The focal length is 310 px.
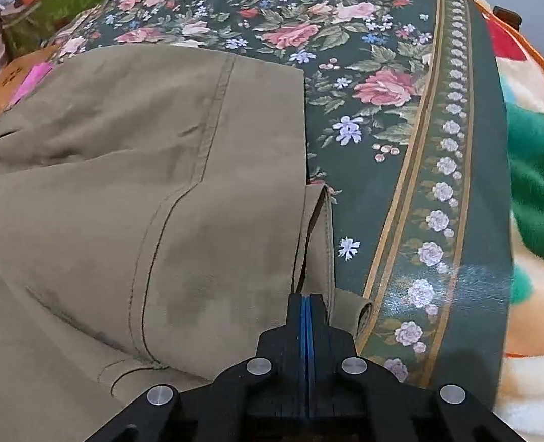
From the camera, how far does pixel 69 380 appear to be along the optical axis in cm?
10.9

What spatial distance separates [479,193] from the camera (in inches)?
5.17

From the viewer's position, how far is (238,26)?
31.6 centimetres

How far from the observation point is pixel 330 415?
0.063 meters

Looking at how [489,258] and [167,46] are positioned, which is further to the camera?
[167,46]

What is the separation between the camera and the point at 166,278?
0.119 meters

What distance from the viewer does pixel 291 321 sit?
10.1 centimetres

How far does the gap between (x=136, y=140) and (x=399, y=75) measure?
20.0 centimetres

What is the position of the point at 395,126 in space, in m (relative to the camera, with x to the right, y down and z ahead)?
(0.075, -0.059, 0.176)

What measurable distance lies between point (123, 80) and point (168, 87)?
4.3 centimetres

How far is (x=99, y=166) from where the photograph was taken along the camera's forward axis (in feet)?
0.549

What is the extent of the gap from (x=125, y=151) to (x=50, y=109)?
0.107m

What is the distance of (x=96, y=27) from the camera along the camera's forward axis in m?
0.439

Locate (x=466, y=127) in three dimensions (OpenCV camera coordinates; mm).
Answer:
(118, -59, 160)

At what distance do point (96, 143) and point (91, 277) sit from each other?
10.6cm

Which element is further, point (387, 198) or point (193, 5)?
point (193, 5)
